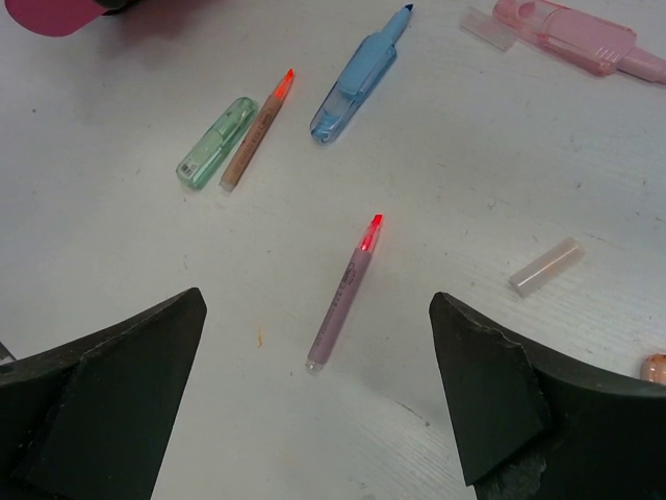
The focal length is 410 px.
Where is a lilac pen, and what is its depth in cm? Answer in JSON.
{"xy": [331, 325], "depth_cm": 25.7}
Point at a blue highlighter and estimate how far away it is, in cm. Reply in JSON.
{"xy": [376, 54], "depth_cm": 28.2}
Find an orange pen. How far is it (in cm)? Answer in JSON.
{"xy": [272, 106], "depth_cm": 31.3}
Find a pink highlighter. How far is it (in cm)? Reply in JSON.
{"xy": [599, 46], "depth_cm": 23.0}
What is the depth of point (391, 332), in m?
0.25
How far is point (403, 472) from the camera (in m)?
0.23
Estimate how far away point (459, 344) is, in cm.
11.9
